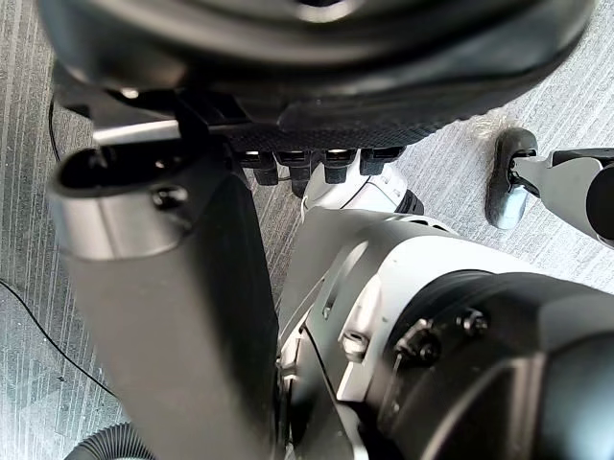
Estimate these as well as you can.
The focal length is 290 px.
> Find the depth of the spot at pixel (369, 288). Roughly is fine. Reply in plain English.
The camera is separated from the spot at pixel (369, 288) by 4 inches.
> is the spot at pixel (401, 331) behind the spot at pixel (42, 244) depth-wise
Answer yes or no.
no
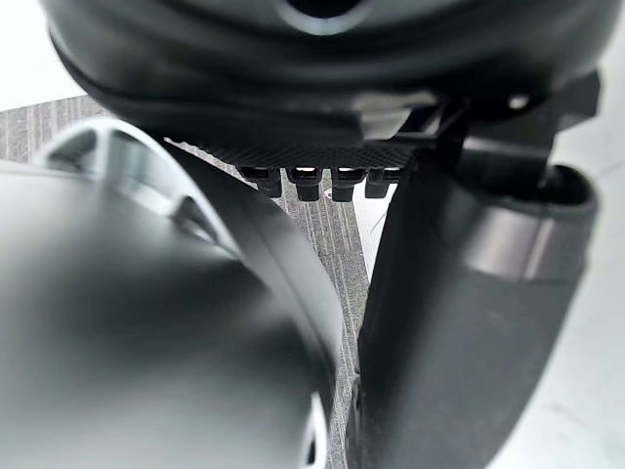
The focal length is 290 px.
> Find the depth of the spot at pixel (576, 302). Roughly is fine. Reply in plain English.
The camera is separated from the spot at pixel (576, 302) by 5 inches.
